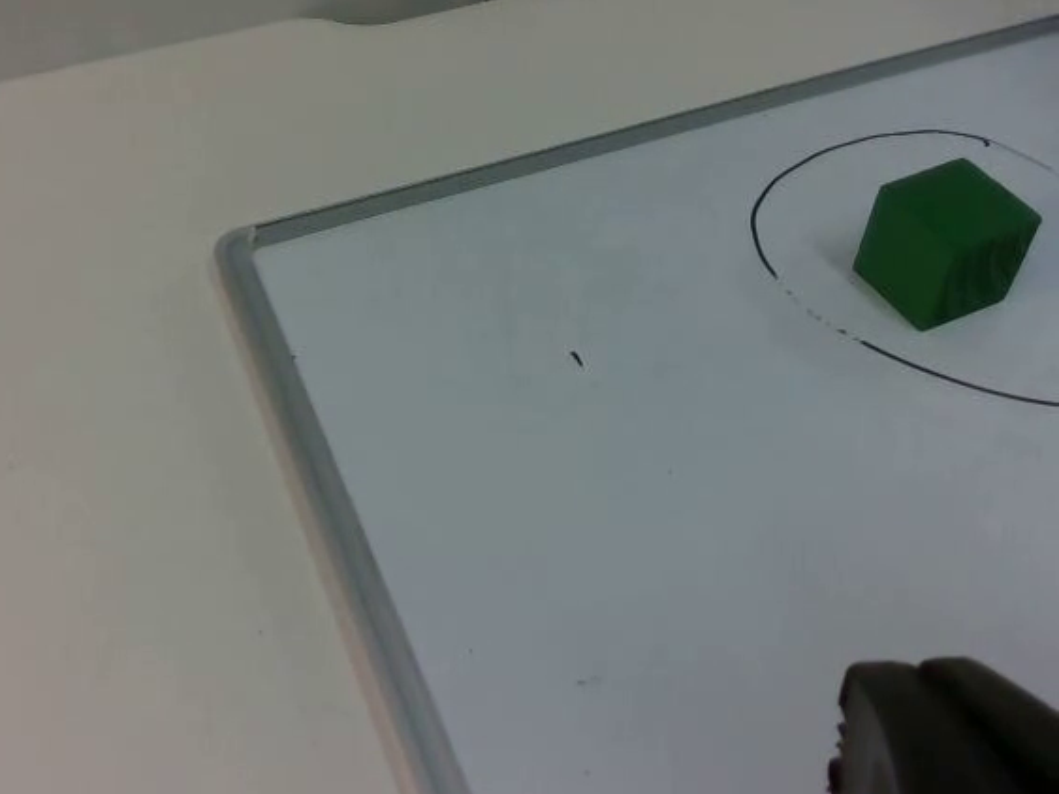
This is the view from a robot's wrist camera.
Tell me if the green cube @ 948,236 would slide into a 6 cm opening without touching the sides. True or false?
False
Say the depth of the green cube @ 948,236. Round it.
20 in or so.
